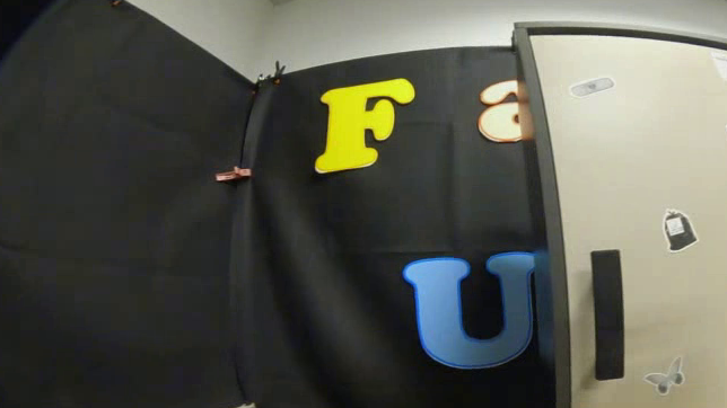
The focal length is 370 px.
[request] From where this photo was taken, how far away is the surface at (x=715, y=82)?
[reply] Close to 285mm.
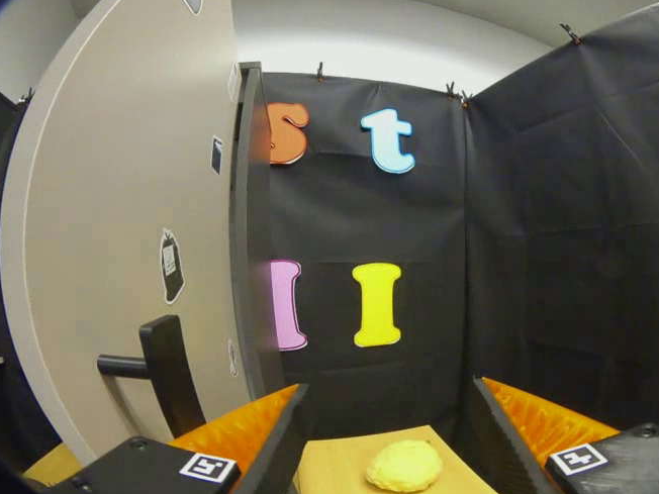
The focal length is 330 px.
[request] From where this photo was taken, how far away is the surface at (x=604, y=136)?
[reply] Close to 478mm.
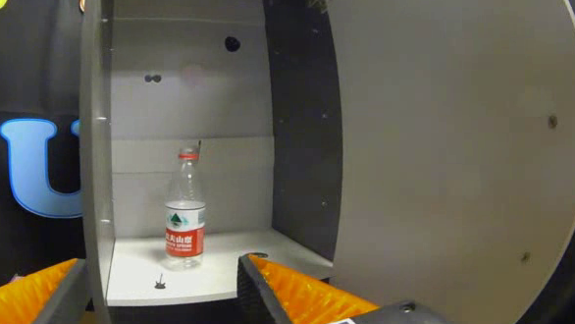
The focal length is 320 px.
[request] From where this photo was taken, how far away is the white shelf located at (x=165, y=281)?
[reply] Close to 420mm.
